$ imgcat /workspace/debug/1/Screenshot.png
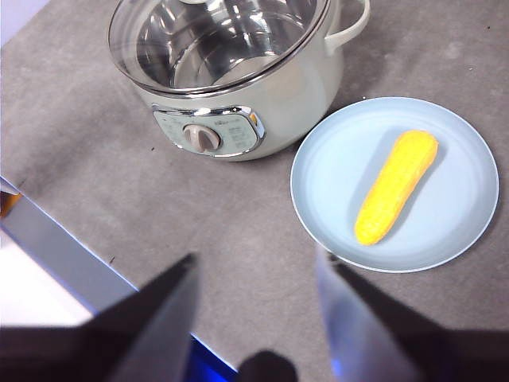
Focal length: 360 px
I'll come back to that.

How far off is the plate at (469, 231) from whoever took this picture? approximately 33.6 centimeters
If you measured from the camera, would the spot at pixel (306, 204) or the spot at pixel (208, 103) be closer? the spot at pixel (208, 103)
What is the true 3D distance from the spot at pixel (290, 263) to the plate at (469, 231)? approximately 17.3 centimeters
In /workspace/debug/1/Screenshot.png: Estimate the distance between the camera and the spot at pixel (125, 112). approximately 54.2 centimeters
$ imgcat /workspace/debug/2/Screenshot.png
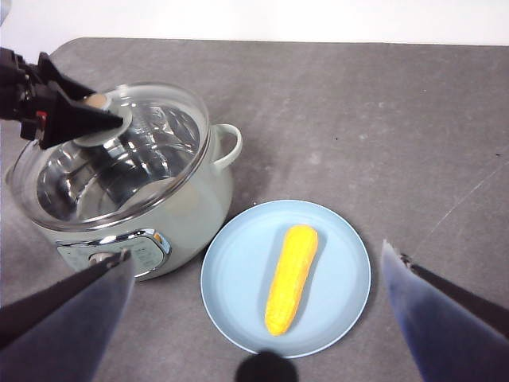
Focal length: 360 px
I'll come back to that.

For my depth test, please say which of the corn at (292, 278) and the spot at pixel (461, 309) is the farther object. the corn at (292, 278)
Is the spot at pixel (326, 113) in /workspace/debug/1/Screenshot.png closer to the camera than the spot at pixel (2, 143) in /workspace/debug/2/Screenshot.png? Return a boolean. true
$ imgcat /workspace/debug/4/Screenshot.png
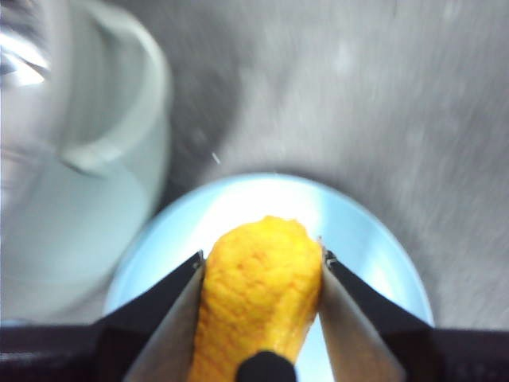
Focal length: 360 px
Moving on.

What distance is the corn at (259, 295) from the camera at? approximately 10.1 centimeters
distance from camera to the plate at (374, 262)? approximately 23.3 centimeters
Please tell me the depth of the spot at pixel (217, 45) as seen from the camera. approximately 28.1 centimeters
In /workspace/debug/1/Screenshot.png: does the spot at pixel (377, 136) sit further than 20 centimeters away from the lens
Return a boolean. true
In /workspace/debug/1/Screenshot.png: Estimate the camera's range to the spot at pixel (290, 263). approximately 37.9 centimeters
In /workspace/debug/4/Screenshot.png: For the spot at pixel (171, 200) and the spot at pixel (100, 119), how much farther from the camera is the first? approximately 10.9 centimeters
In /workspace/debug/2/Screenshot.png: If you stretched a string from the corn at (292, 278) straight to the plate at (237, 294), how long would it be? approximately 7.6 centimeters
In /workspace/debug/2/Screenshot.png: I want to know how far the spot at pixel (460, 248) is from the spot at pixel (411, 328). approximately 36.9 centimeters
